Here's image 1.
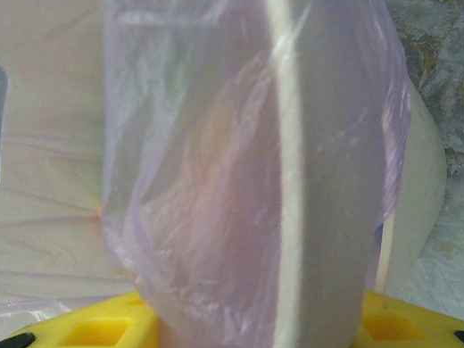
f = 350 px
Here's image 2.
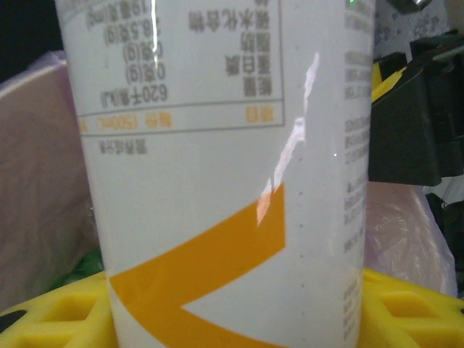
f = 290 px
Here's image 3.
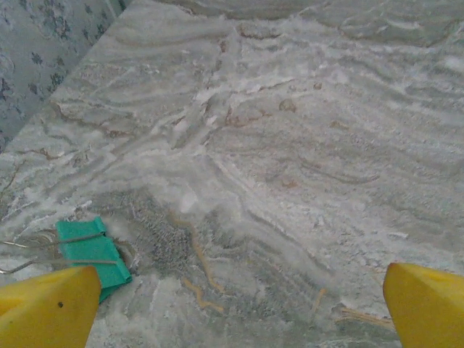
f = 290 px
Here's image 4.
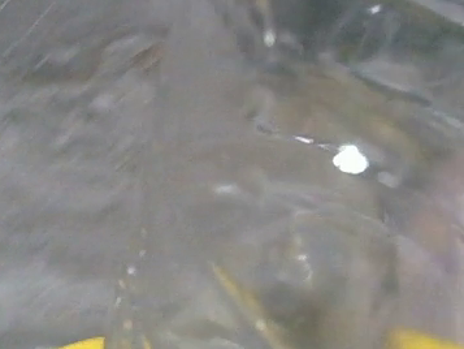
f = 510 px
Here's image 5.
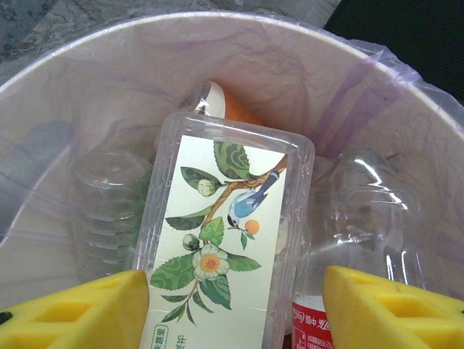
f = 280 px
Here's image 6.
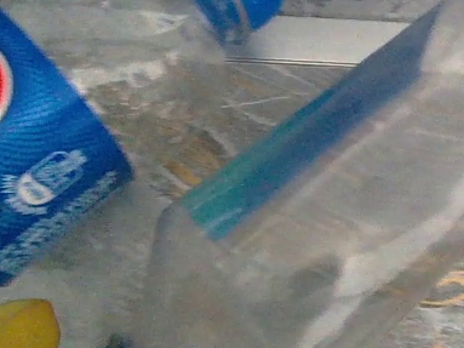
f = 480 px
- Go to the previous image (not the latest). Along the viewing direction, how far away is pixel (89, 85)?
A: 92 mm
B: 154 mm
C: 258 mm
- B: 154 mm
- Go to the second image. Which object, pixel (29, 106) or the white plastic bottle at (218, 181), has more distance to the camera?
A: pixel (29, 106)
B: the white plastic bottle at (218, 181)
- A: pixel (29, 106)
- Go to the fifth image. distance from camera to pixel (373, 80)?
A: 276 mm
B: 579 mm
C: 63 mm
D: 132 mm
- D: 132 mm
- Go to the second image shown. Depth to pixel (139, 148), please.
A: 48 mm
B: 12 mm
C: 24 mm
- A: 48 mm
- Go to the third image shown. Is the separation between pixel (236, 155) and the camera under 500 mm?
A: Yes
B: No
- A: Yes
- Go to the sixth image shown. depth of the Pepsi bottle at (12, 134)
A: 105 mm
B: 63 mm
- A: 105 mm
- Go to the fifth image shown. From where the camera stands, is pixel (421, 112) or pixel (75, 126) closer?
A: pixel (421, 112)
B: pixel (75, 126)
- A: pixel (421, 112)
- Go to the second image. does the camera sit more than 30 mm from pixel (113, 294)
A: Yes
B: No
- A: Yes
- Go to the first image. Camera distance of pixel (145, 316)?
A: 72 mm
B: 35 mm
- A: 72 mm
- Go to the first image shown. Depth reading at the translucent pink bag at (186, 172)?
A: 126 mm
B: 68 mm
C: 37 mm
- B: 68 mm
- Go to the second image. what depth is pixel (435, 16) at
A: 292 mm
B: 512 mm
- B: 512 mm
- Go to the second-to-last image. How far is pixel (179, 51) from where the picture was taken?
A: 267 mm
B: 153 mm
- B: 153 mm
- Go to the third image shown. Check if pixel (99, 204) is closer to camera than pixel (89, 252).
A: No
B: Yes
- A: No
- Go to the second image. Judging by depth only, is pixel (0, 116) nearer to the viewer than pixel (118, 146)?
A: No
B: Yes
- A: No
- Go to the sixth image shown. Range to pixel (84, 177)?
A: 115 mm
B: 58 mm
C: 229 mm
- A: 115 mm
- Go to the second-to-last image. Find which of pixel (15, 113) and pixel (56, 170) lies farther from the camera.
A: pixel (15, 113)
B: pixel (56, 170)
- B: pixel (56, 170)
